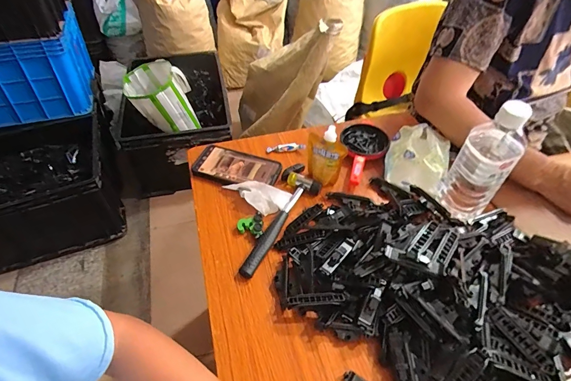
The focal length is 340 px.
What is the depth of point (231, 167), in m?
0.637
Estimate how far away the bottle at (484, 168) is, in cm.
49.4
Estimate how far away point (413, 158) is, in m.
0.590
